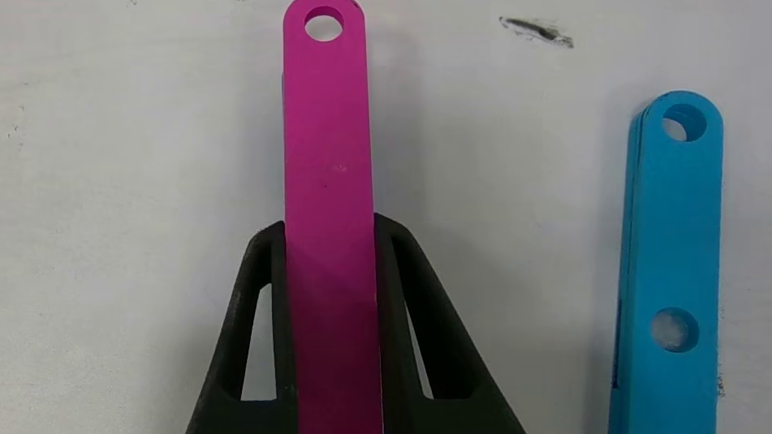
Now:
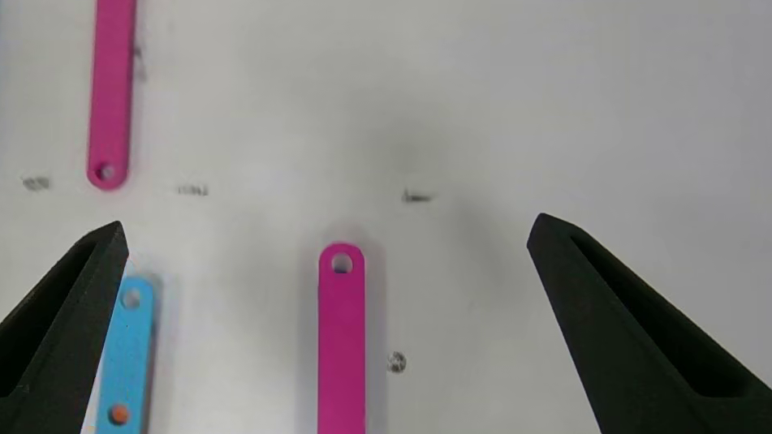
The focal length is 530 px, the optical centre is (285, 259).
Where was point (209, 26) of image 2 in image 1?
out of view
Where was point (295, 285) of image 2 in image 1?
out of view
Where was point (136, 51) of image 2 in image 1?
out of view
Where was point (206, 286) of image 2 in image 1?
out of view
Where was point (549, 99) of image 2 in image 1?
out of view
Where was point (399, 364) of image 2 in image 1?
out of view
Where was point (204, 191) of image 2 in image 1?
out of view
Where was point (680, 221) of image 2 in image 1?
out of view
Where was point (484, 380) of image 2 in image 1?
out of view
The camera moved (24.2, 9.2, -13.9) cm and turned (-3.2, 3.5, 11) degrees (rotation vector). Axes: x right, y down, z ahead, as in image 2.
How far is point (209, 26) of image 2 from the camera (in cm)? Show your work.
In image 1: out of view, so can't triangulate
Depth ~ 26.3 cm
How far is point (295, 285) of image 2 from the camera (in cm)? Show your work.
In image 1: out of view, so can't triangulate
Depth ~ 24.0 cm
